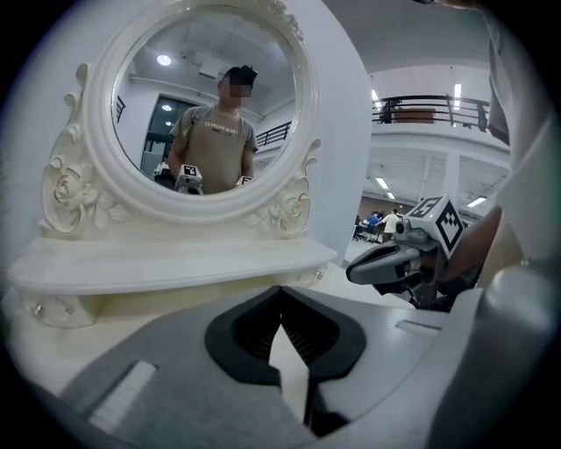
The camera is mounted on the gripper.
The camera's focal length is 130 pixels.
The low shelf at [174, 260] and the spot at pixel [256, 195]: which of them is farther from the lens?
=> the spot at pixel [256, 195]
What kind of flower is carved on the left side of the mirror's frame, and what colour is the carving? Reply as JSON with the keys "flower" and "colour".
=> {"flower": "rose", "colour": "white"}
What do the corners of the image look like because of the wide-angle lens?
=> Dark and rounded off
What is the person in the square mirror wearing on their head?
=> The mirror is round rather than square, and the person reflected in it is wearing a dark cap.
